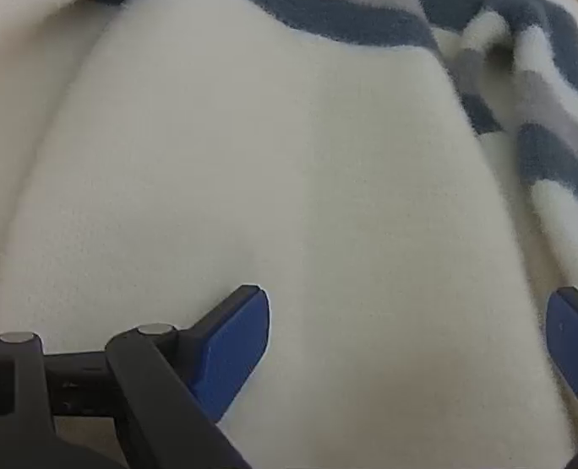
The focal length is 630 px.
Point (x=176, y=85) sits 22.8 centimeters from the camera.
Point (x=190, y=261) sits 18.8 centimeters from the camera.
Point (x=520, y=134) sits 29.0 centimeters from the camera.
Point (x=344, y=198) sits 22.9 centimeters from the camera.
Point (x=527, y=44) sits 31.9 centimeters from the camera.
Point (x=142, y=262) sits 18.0 centimeters from the camera.
